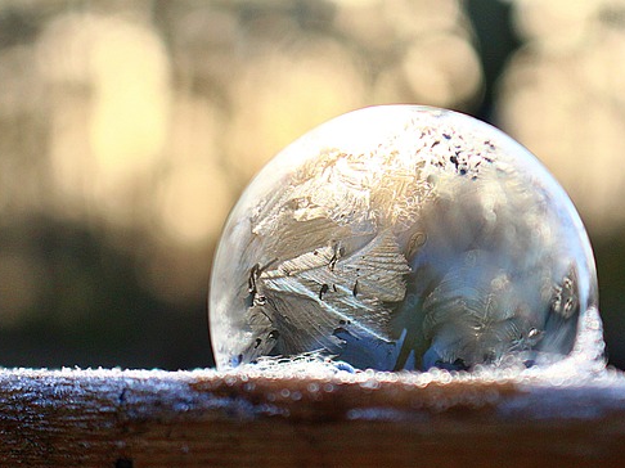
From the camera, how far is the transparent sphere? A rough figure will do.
Around 227 mm.
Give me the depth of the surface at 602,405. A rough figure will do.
Around 155 mm.
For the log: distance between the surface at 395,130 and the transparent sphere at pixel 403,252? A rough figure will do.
Around 23 mm.
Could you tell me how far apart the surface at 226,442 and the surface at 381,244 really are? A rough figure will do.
Around 73 mm.
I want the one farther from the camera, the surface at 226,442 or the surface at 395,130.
The surface at 395,130.
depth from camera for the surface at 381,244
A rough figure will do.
Around 228 mm.
